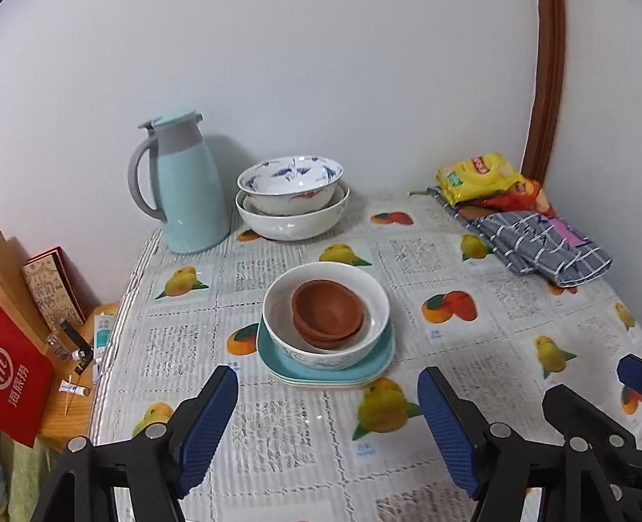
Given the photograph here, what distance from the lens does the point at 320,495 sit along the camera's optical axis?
0.198 meters

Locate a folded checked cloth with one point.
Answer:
[540,247]

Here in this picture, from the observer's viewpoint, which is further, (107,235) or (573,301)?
(107,235)

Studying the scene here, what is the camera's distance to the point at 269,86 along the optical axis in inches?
19.25

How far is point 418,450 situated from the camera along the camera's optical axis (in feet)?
0.741

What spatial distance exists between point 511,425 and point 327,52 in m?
0.648

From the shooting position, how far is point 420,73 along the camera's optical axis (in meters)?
0.519

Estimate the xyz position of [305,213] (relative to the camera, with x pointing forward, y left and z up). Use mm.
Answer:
(463, 25, 75)

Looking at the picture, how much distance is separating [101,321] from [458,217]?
81.3 centimetres

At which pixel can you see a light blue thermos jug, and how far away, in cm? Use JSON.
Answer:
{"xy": [185, 184], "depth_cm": 42.7}

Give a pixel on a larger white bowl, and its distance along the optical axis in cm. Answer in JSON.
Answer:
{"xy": [292, 226], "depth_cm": 44.5}

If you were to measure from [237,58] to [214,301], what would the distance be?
17.17 inches

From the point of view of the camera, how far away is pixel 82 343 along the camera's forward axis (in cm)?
49.9

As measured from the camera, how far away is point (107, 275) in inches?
24.40

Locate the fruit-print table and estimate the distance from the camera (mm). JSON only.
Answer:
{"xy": [502, 343], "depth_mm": 317}

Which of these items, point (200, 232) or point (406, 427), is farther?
point (200, 232)

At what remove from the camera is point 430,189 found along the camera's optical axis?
0.644m

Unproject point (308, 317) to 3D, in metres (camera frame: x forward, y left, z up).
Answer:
(0.291, 0.013, -0.055)

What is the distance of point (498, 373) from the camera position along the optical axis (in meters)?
0.284

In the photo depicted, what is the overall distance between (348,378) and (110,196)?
0.605m

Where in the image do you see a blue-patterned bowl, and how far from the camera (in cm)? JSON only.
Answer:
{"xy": [290, 173], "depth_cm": 56.8}

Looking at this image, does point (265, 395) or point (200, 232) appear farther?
point (200, 232)
